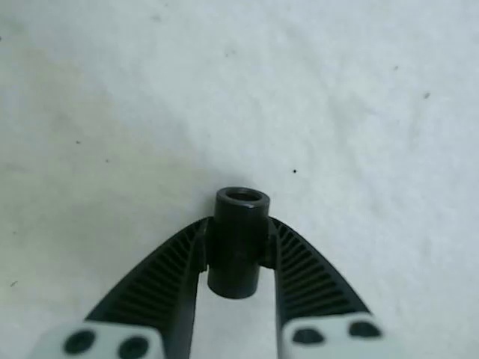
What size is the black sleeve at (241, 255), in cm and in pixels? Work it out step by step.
Actual size: about 3.8 cm
Endpoints: (241, 187), (241, 298)
Apparent size = 298 - 187 = 111 px
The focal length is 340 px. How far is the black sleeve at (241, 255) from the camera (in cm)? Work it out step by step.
Distance = focal length * actual size / apparent size = 340 * 3.8 / 111 = 11.6 cm
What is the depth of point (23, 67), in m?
0.108
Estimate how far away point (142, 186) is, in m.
0.118
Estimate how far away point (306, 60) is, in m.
0.107
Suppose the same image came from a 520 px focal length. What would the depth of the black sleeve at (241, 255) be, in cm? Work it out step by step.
Distance = focal length * actual size / apparent size = 520 * 3.8 / 111 = 17.8 cm
